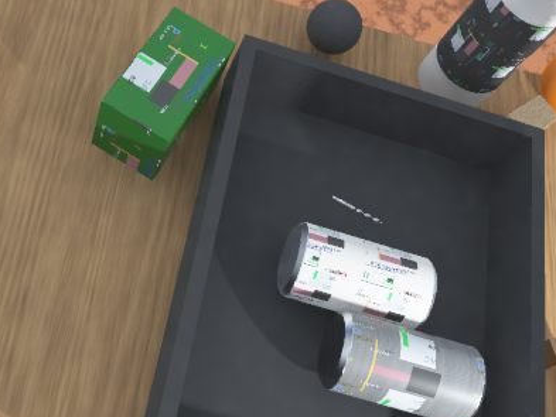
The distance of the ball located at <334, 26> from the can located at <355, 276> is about 26.9 cm.
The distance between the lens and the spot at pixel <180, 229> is 71.3 cm.
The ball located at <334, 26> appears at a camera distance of 80.2 cm.
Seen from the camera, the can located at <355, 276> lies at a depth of 67.4 cm.
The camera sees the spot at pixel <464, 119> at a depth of 77.7 cm.
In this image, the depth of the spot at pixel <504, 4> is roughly 74.0 cm.
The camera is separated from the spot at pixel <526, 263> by 73.1 cm.
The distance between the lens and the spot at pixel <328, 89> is 76.6 cm.
